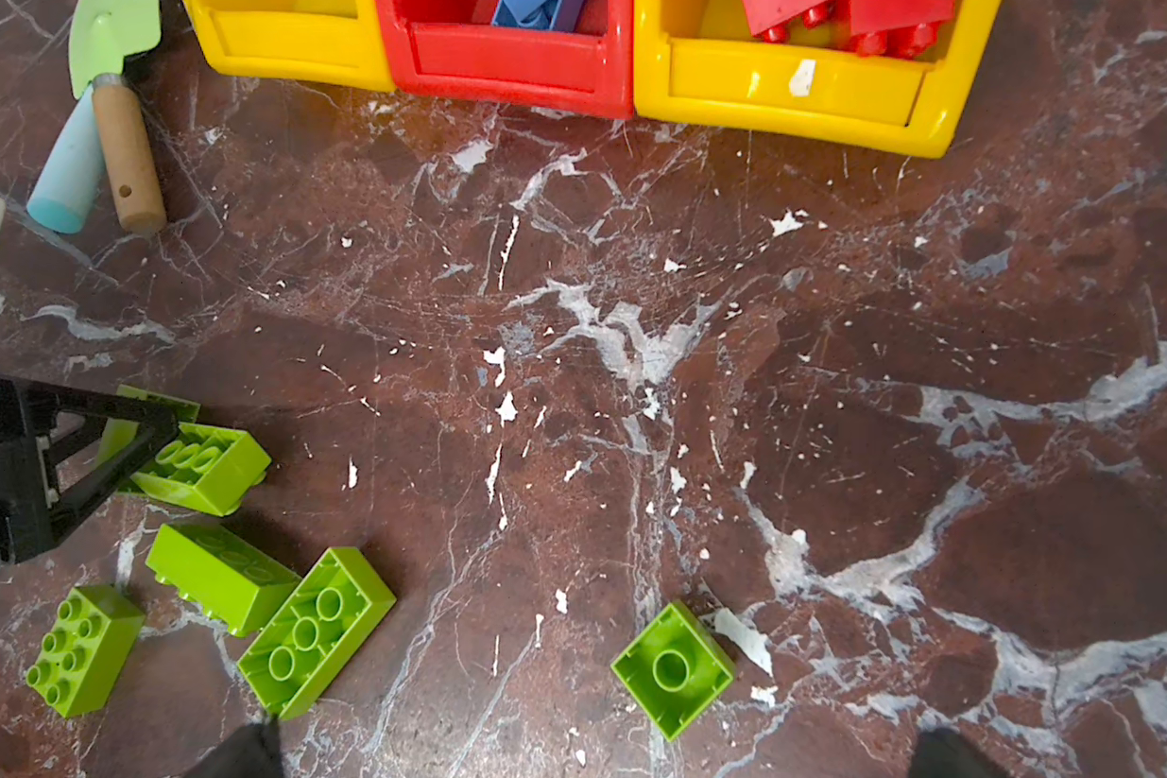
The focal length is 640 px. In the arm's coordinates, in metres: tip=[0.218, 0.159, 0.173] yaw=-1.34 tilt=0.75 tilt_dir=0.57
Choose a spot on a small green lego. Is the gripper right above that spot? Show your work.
Small green lego: pixel (676, 667)
Where the gripper would land: (698, 635)
Gap right in the picture: about -0.010 m
Gap up in the picture: about -0.011 m
Picture right, in the arm's axes = (cos(yaw), sin(yaw)) = (cos(-1.34), sin(-1.34)) = (0.229, -0.973)
Picture up, in the arm's axes = (-sin(yaw), cos(yaw)) = (0.973, 0.229)
Move = gap right * picture right + gap up * picture up = -0.010 * (0.229, -0.973) + (-0.011) * (0.973, 0.229) = (-0.013, 0.007) m
Goal = tip + move = (0.218, 0.159) + (-0.013, 0.007) = (0.205, 0.166) m
Length of the move = sqrt((-0.013)^2 + 0.007^2) = 0.015 m
Lined up (within 0.02 m)? 0.015 < 0.02, so yes
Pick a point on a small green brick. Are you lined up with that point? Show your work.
Small green brick: pixel (203, 561)
Where the gripper would land: (698, 635)
Gap right in the picture: about -0.215 m
Gap up in the picture: about 0.026 m
Picture right, in the arm's axes = (cos(yaw), sin(yaw)) = (cos(-1.34), sin(-1.34)) = (0.229, -0.973)
Picture up, in the arm's axes = (-sin(yaw), cos(yaw)) = (0.973, 0.229)
Move = gap right * picture right + gap up * picture up = -0.215 * (0.229, -0.973) + 0.026 * (0.973, 0.229) = (-0.024, 0.215) m
Goal = tip + move = (0.218, 0.159) + (-0.024, 0.215) = (0.194, 0.374) m
Length of the move = sqrt((-0.024)^2 + 0.215^2) = 0.216 m
Lined up (within 0.02 m)? 0.216 >= 0.02, so no
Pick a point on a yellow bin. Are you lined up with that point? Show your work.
Yellow bin: pixel (713, 77)
Where the gripper would land: (698, 635)
Gap right in the picture: about 0.018 m
Gap up in the picture: about 0.194 m
Picture right, in the arm's axes = (cos(yaw), sin(yaw)) = (cos(-1.34), sin(-1.34)) = (0.229, -0.973)
Picture up, in the arm's axes = (-sin(yaw), cos(yaw)) = (0.973, 0.229)
Move = gap right * picture right + gap up * picture up = 0.018 * (0.229, -0.973) + 0.194 * (0.973, 0.229) = (0.193, 0.027) m
Goal = tip + move = (0.218, 0.159) + (0.193, 0.027) = (0.411, 0.186) m
Length of the move = sqrt(0.193^2 + 0.027^2) = 0.195 m
Lined up (within 0.02 m)? 0.195 >= 0.02, so no
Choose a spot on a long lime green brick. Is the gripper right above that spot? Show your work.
Long lime green brick: pixel (341, 601)
Where the gripper would land: (698, 635)
Gap right in the picture: about -0.151 m
Gap up in the picture: about 0.010 m
Picture right, in the arm's axes = (cos(yaw), sin(yaw)) = (cos(-1.34), sin(-1.34)) = (0.229, -0.973)
Picture up, in the arm's axes = (-sin(yaw), cos(yaw)) = (0.973, 0.229)
Move = gap right * picture right + gap up * picture up = -0.151 * (0.229, -0.973) + 0.010 * (0.973, 0.229) = (-0.025, 0.149) m
Goal = tip + move = (0.218, 0.159) + (-0.025, 0.149) = (0.193, 0.308) m
Length of the move = sqrt((-0.025)^2 + 0.149^2) = 0.151 m
Lined up (within 0.02 m)? 0.151 >= 0.02, so no
